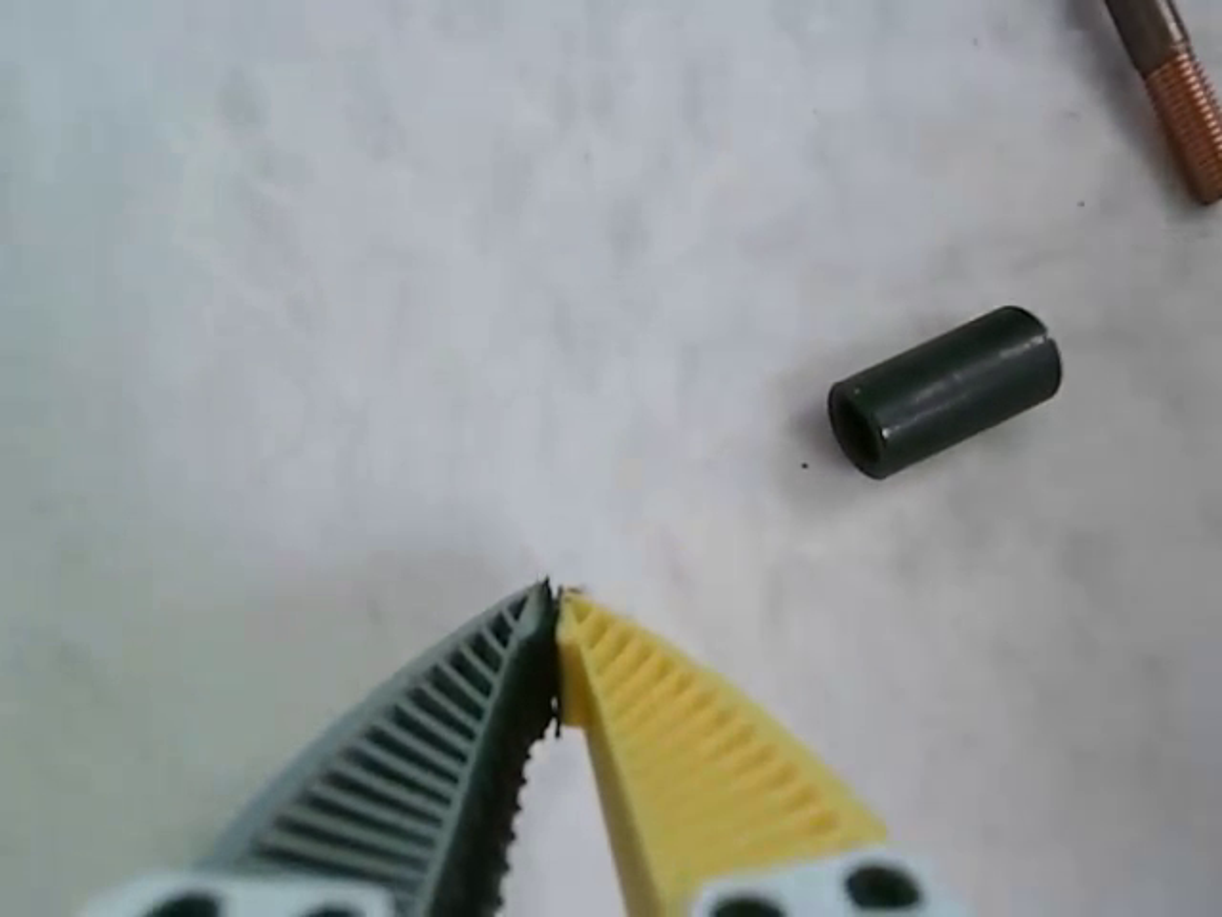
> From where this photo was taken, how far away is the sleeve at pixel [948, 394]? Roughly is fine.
Depth: 15 cm.
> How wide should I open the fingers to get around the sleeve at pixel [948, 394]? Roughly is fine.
2 cm
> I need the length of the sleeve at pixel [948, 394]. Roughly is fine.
Around 4 cm long.
